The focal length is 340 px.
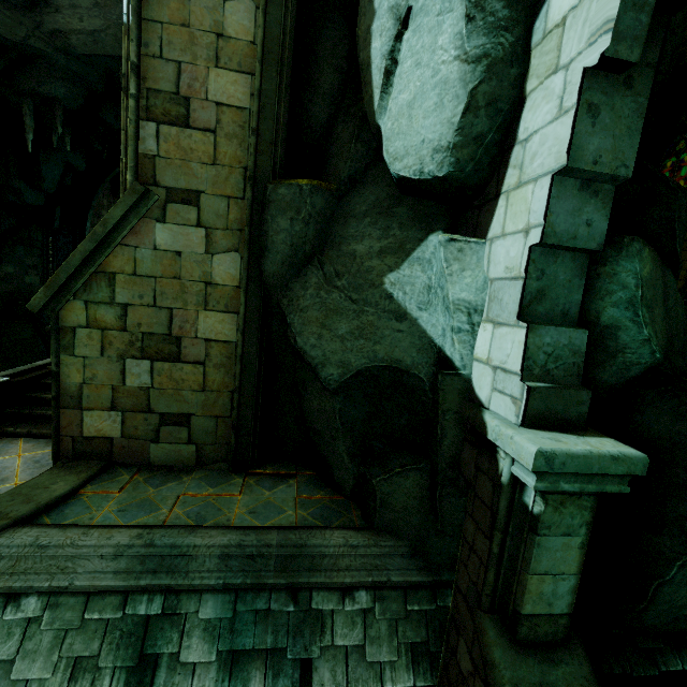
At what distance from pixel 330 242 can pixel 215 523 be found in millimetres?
3996

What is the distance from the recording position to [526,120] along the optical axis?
122 inches

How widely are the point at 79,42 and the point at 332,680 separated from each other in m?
20.6

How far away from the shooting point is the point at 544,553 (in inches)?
107

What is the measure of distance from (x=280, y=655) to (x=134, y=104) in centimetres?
681

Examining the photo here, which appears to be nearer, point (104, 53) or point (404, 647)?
point (404, 647)

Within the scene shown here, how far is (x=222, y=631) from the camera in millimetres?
3598

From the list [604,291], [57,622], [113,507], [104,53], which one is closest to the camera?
[604,291]

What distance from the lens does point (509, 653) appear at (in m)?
2.78

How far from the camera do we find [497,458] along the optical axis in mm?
2957

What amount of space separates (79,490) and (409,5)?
278 inches

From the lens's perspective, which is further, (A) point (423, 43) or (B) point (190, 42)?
(B) point (190, 42)

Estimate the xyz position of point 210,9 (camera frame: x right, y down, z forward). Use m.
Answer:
(-1.75, -4.42, 4.54)

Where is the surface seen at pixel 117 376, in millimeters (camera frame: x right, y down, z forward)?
(-3343, 484, 5082)

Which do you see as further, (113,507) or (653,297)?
(113,507)

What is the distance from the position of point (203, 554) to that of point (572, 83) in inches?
221

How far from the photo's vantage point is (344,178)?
4.86 m

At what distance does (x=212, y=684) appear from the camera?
11.1 ft

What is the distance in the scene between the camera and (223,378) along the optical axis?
5293 mm

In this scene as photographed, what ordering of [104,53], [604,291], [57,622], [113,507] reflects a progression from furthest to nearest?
[104,53] > [113,507] > [57,622] > [604,291]

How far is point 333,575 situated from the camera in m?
3.98

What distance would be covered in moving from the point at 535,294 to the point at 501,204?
3.37ft

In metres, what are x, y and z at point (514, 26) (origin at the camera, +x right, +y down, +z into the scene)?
(1.56, -2.89, 3.12)
